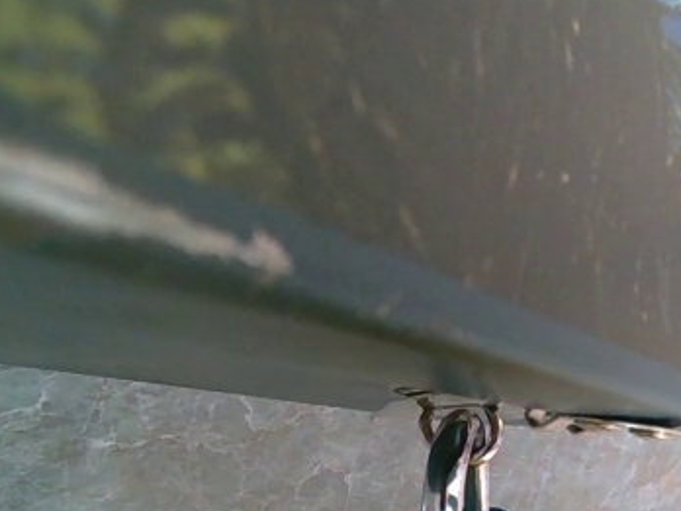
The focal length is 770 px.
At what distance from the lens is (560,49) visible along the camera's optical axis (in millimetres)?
68

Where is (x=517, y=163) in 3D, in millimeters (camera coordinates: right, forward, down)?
(14, 62, -7)

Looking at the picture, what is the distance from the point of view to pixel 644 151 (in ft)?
0.258

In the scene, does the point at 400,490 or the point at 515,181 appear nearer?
the point at 515,181

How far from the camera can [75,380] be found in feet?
0.521

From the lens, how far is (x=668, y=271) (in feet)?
0.266

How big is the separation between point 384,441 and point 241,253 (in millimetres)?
200

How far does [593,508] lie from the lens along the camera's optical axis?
1.232ft

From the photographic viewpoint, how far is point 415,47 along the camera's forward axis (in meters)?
0.055

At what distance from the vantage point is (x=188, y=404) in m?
0.180

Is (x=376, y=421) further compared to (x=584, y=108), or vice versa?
(x=376, y=421)

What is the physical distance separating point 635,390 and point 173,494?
0.135 m

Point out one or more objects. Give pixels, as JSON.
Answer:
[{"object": "small metal hasp", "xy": [572, 423]}]

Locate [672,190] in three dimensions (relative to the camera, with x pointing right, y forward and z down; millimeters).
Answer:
(37, 84, -7)

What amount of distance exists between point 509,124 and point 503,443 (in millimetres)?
246

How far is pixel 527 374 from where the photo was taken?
67 mm

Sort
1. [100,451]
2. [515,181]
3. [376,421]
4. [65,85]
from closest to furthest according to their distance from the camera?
[65,85], [515,181], [100,451], [376,421]
